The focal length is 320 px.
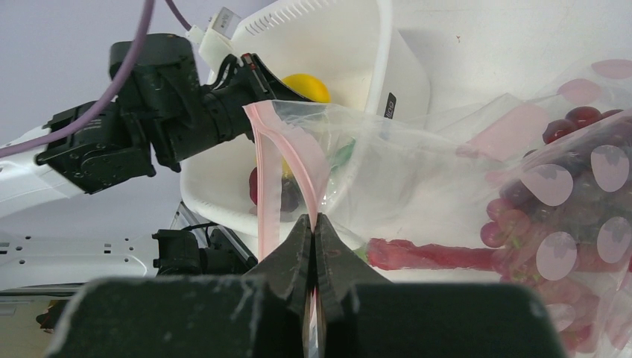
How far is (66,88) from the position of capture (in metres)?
0.602

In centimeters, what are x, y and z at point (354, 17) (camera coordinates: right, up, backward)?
(4.3, 18.7, -36.4)

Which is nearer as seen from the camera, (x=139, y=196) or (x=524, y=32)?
(x=524, y=32)

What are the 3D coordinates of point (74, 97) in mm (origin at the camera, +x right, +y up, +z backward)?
(-466, 162, -612)

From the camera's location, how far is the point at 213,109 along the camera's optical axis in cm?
32.4

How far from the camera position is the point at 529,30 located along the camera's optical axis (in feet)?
1.112

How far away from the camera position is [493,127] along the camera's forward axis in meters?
0.332

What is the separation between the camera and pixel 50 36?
1.838 ft

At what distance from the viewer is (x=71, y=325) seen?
0.101 feet

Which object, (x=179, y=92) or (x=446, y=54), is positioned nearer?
(x=179, y=92)

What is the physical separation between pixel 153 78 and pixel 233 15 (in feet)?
0.514

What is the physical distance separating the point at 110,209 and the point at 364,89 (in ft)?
2.155

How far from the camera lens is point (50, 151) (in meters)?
0.281

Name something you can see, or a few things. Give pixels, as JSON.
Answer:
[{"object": "pink-red zipper", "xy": [268, 164]}]

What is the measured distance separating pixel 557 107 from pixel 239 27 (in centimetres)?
38.7

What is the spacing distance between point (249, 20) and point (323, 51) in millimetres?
107

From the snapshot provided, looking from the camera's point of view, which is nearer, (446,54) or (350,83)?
(446,54)

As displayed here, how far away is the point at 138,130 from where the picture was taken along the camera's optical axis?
293 mm
